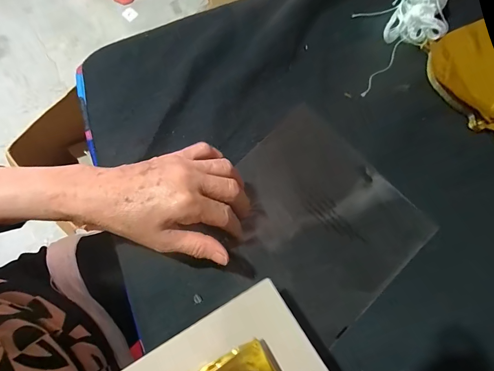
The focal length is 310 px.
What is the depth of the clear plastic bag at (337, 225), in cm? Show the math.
Opposite edges: (246, 154), (386, 288)
True size ≈ 20.6 cm
Apparent size = √((386 - 246)² + (288 - 154)²) = 194 px
Depth = focal length × true size / apparent size = 310 × 20.6 / 194 = 32.9 cm
